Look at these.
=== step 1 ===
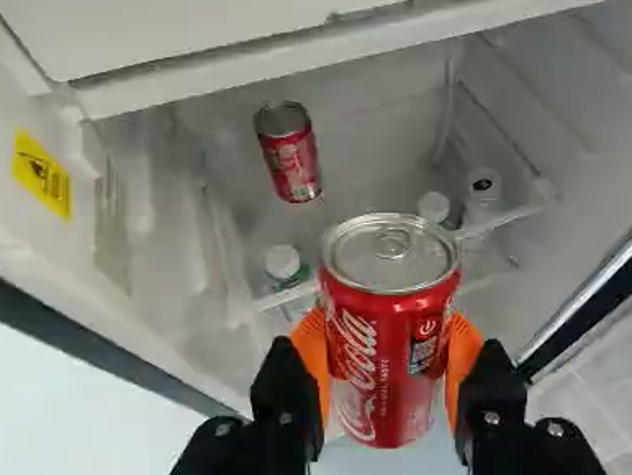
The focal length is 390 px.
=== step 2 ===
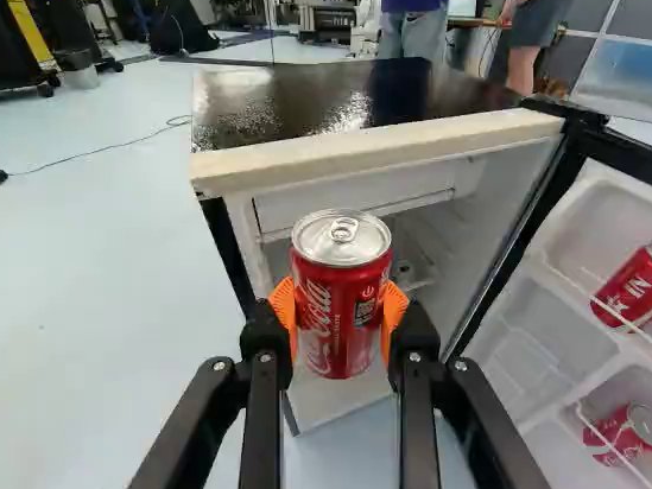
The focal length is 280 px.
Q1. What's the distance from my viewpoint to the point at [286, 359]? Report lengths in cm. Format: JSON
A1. {"result_cm": 13.2}

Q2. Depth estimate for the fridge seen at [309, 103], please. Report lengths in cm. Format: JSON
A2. {"result_cm": 38.7}

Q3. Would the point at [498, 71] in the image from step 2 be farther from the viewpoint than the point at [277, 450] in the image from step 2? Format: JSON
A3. {"result": true}

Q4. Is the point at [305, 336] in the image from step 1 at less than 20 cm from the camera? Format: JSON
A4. {"result": true}

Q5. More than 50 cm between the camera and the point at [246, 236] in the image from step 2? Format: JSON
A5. {"result": false}

